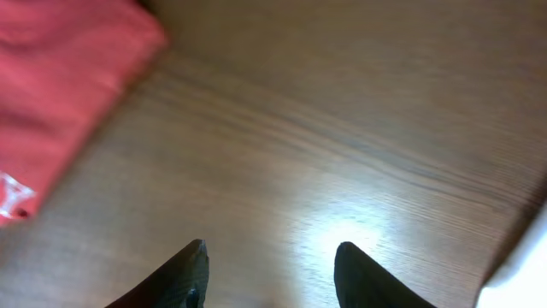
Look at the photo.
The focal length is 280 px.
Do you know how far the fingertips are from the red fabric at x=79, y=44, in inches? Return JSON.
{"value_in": 8.6}
